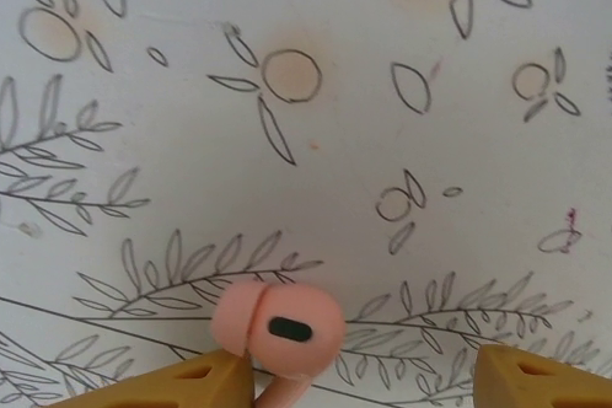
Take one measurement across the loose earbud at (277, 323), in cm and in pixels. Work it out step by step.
Actual size: about 2.1 cm
Opposite edges: (255, 281), (309, 383)
Apparent size = sqrt((309 - 255)^2 + (383 - 281)^2) = 115 px
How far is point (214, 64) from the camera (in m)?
0.070
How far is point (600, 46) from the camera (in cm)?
7.1
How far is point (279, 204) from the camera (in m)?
0.080
